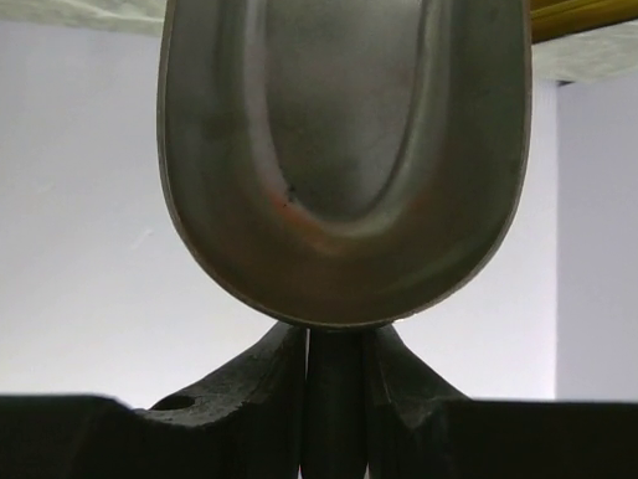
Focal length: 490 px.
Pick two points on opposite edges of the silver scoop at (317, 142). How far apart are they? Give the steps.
Actual span: about 8.2 cm
Opposite edges: (159, 142), (526, 142)
Span in the image = 526 - 159 = 367 px
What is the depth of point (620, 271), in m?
0.544
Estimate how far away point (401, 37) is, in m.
0.125
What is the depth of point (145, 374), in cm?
39.0
